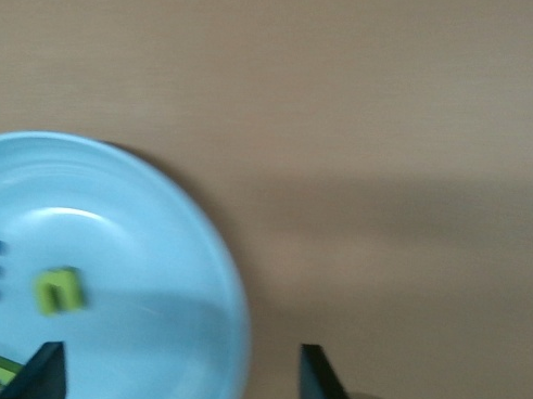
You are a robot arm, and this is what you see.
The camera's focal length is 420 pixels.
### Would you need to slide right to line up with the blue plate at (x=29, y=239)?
Nope.

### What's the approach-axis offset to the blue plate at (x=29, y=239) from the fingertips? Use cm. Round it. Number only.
7

